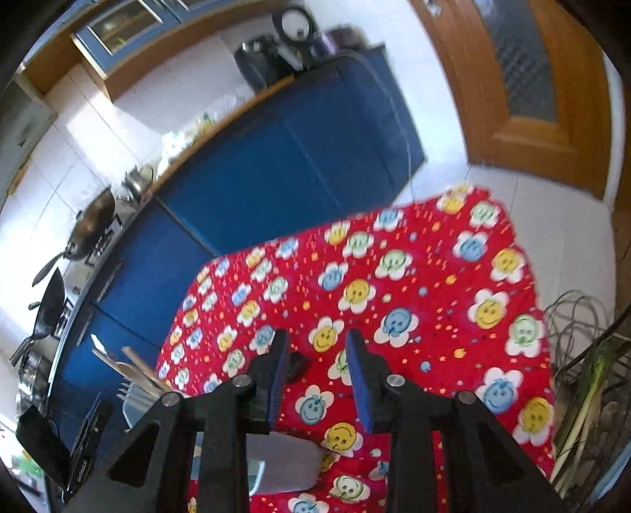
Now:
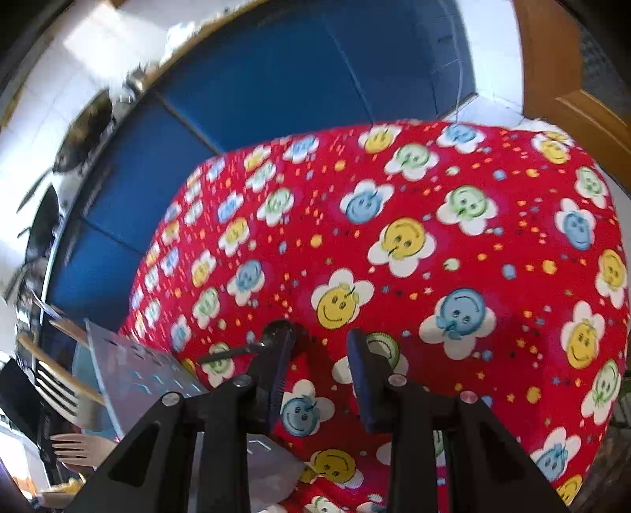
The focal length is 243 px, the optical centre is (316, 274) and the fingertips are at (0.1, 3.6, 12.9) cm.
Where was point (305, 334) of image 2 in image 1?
[307, 359]
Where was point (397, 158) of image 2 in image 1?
[349, 245]
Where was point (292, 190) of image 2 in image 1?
[285, 277]
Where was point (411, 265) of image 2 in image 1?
[363, 305]
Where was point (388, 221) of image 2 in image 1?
[347, 284]
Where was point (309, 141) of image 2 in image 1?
[292, 242]
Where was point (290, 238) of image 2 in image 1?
[289, 307]
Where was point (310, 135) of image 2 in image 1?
[291, 237]
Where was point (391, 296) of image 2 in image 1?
[354, 324]
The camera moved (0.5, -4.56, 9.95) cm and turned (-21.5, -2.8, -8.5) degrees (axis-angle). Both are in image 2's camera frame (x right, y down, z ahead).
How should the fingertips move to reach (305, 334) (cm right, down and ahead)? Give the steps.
Match in image 1: (307, 359)
Lens distortion: small
Corrected for the turn = (307, 359) rotated by (21.5, 2.8, 8.5) degrees = (314, 264)
Shift in y = 264 − 334 = -70 px
Pixels from centre = 264 − 274 = -10 px
Depth = (focal length × move down − pixels from centre × move ahead) / shift = (243 × (-4.56) − (-10) × 9.95) / (-70) = (-1108.08 − (-99.5)) / (-70) = -1008.58 / (-70) = 14.4 cm
Right of the camera ≈ -0.7 cm
Down from the camera ≈ 3.7 cm
Offset = (right, down, depth) − fingertips = (-0.7, 3.7, 14.4) − (0.1, 3.6, 12.9) = (-0.8, 0.1, 1.5) cm
Between the fingers? maybe
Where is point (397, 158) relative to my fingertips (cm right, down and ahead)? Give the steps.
Match in image 1: (349, 245)
Lens distortion: too large to triangulate
Estimated depth ≈ 16.7 cm
Right of the camera ≈ 6.4 cm
Down from the camera ≈ -9.0 cm
Offset = (right, down, depth) − fingertips = (6.4, -9.0, 16.7) − (0.1, 3.6, 12.9) = (6.3, -12.6, 3.8) cm
Between the fingers? no
